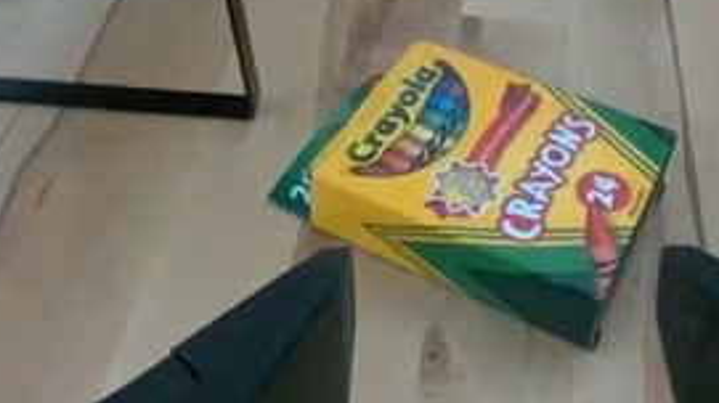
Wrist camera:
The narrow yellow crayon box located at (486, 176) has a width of 10 centimetres.
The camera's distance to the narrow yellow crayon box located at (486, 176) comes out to 26 centimetres.
